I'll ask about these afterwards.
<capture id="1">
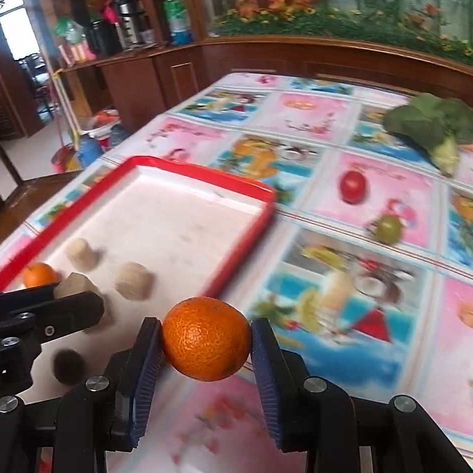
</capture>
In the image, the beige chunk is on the left.
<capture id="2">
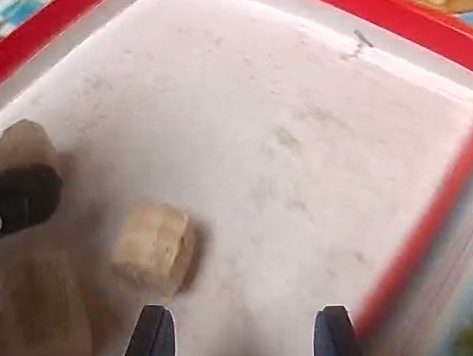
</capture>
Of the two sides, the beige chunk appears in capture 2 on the left.
